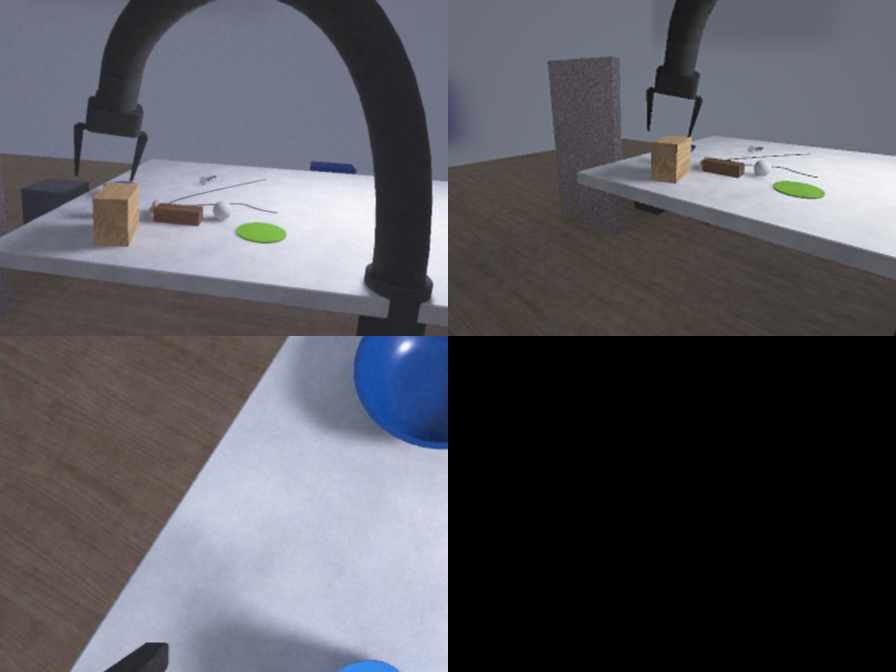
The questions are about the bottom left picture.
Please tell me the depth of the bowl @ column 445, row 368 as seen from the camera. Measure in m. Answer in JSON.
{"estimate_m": 0.228}

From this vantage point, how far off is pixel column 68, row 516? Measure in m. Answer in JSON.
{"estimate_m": 1.426}

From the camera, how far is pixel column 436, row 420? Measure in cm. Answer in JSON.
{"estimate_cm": 22.2}

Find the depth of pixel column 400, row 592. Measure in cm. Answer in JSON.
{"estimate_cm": 20.8}

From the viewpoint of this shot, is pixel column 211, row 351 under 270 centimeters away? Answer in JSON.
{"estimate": true}

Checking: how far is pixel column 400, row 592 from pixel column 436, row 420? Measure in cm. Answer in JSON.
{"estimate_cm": 8.6}

